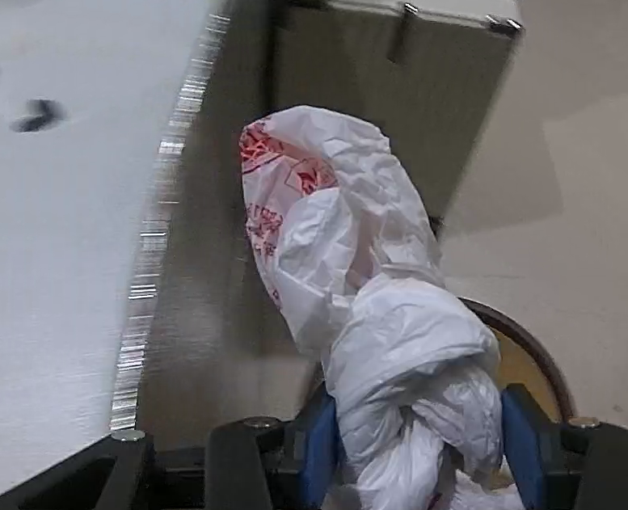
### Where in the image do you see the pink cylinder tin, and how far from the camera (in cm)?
can't see any pink cylinder tin

### please estimate depth for the spot at 137,197
30.1 cm

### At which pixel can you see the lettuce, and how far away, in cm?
no lettuce visible

### Find the round brown bin. Give the pixel, then the depth in cm.
543,361, 51.6 cm

### Is the spot at 335,426 out past 20 cm from the camera?
no

